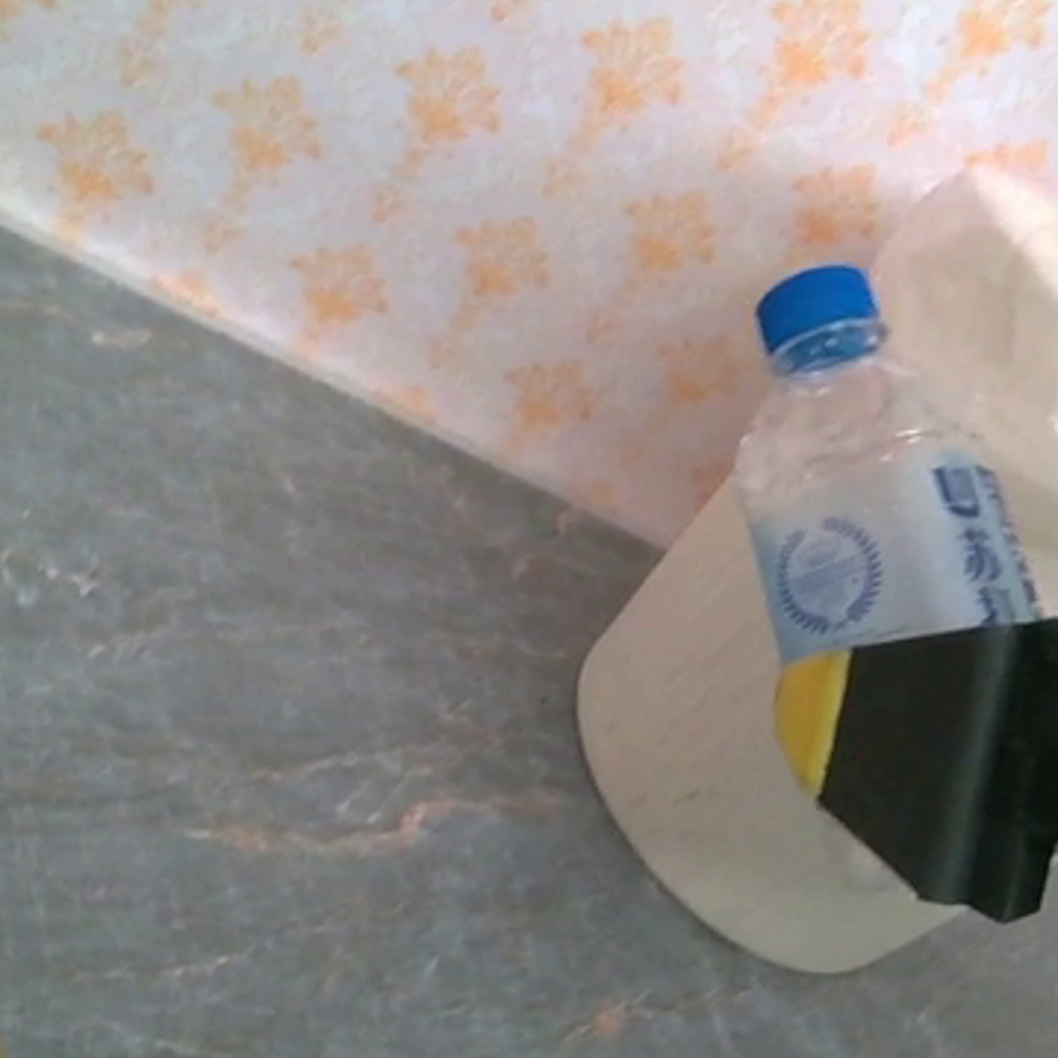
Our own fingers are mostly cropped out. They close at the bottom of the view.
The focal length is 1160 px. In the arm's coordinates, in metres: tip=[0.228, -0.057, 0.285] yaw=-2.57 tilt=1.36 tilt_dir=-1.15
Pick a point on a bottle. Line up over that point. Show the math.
Bottle: pixel (882, 526)
Going straight down, the gripper lands: below the image
Offset right in the image ≈ 0.114 m
Offset up in the image ≈ 0.180 m
Image right, in the arm's axes = (cos(yaw), sin(yaw)) = (cos(-2.57), sin(-2.57)) = (-0.841, -0.541)
Image up, in the arm's axes = (-sin(yaw), cos(yaw)) = (0.541, -0.841)
Move = offset right * image right + offset up * image up = 0.114 * (-0.841, -0.541) + 0.180 * (0.541, -0.841) = (0.002, -0.213) m
Target = tip + move = (0.228, -0.057) + (0.002, -0.213) = (0.230, -0.270) m
Distance to move = sqrt(0.002^2 + (-0.213)^2) = 0.213 m
Already lined up (within 0.02 m)? 0.213 >= 0.02, so no
